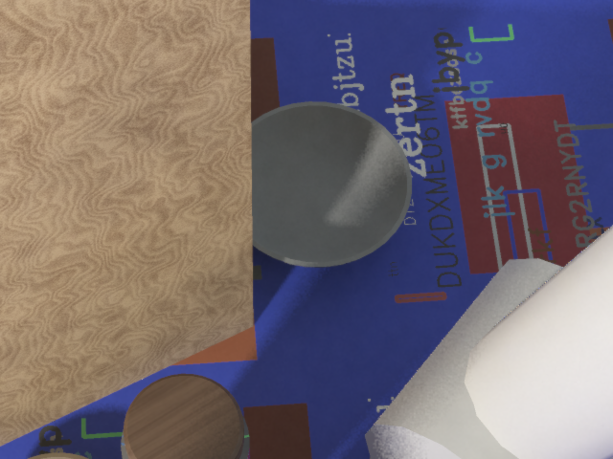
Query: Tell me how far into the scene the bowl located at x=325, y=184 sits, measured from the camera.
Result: ~101.3 cm
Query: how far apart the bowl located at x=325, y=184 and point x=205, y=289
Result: ~14.9 cm
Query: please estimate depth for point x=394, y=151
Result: ~99.8 cm
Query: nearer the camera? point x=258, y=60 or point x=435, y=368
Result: point x=435, y=368
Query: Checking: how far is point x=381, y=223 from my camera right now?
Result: ~98.9 cm
